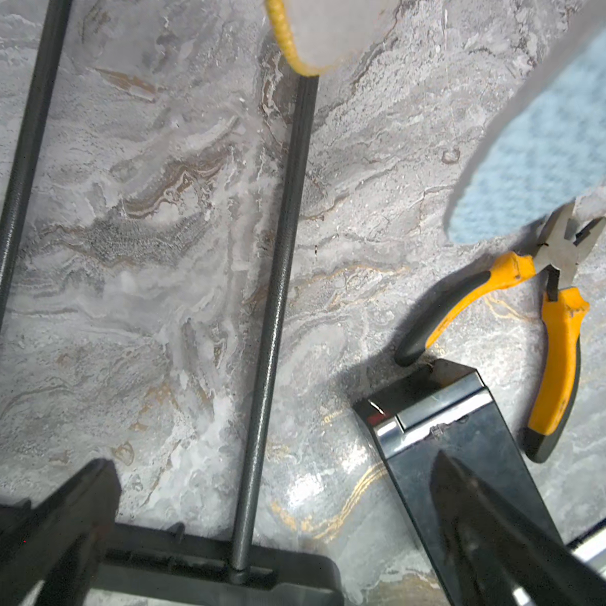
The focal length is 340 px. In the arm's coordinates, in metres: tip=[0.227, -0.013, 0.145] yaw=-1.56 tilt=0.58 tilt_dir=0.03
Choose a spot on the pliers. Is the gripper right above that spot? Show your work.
Pliers: at (565, 247)
Where the gripper would land: (280, 388)
Offset right in the picture ≈ 0.188 m
Offset up in the picture ≈ 0.088 m
Picture right, in the arm's axes = (cos(yaw), sin(yaw)) = (cos(-1.56), sin(-1.56)) = (0.011, -1.000)
Picture up, in the arm's axes = (-sin(yaw), cos(yaw)) = (1.000, 0.011)
Move = offset right × picture right + offset up × picture up = 0.188 × (0.011, -1.000) + 0.088 × (1.000, 0.011) = (0.090, -0.187) m
Goal = tip + move = (0.227, -0.013) + (0.090, -0.187) = (0.317, -0.200) m
Length of the move = √(0.090² + (-0.187)²) = 0.208 m
Lined up (within 0.02 m)? 0.208 ≥ 0.02, so no
